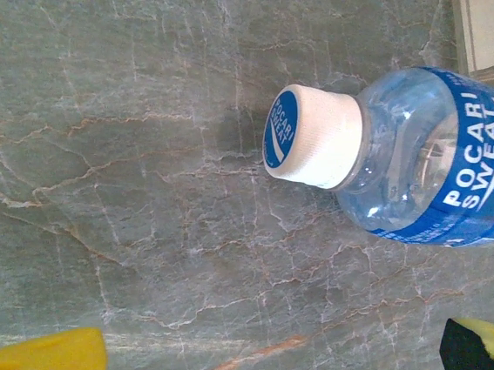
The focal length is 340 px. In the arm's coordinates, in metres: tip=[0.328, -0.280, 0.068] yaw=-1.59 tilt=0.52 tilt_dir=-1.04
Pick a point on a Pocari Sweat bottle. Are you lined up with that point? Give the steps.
Pocari Sweat bottle: pixel (411, 157)
Going straight down, the gripper lands at: (215, 272)
Error right in the image ≈ 0.050 m
Error up in the image ≈ 0.048 m
Image right, in the arm's axes = (cos(yaw), sin(yaw)) = (cos(-1.59), sin(-1.59)) = (-0.019, -1.000)
Image up, in the arm's axes = (-sin(yaw), cos(yaw)) = (1.000, -0.019)
Move = error right × image right + error up × image up = 0.050 × (-0.019, -1.000) + 0.048 × (1.000, -0.019) = (0.047, -0.051) m
New position = tip + move = (0.328, -0.280) + (0.047, -0.051) = (0.375, -0.331) m
Distance to move = √(0.047² + (-0.051)²) = 0.069 m
Lined up (within 0.02 m)? 0.069 ≥ 0.02, so no
